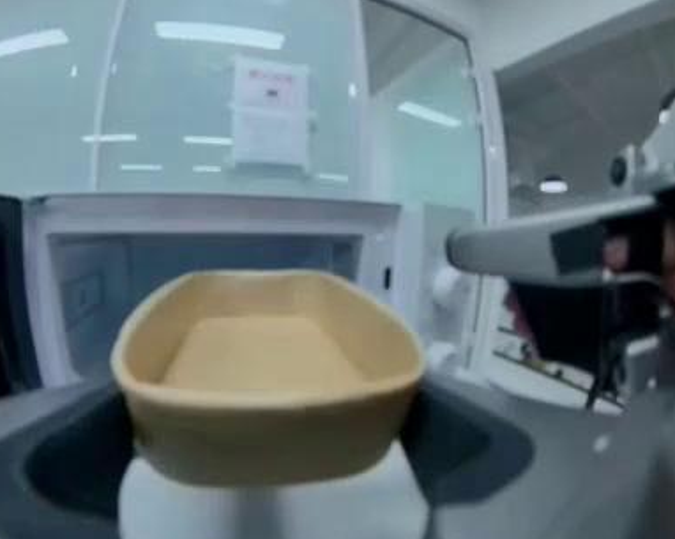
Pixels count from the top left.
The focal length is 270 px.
Which is at a greater distance from the camera, the spot at [483, 66] or the spot at [223, 69]?
=> The spot at [483, 66].
Which is at a greater distance from the camera, the spot at [379, 83] or the spot at [73, 29]?
=> The spot at [379, 83].
Which is at a greater distance from the camera, the spot at [380, 15] or the spot at [320, 89]?
=> The spot at [380, 15].
Depth of the spot at [308, 152] from the viewer in mm? A rough figure will do.
=> 1006 mm.
Work out how far the spot at [223, 69] is from the spot at [308, 152]. Give it in mm. A rough figure will do.
=> 480 mm.
Give an estimate of the distance between the spot at [73, 29] and the spot at [320, 89]. Give it in mm. A rough figure will do.
=> 1113 mm.
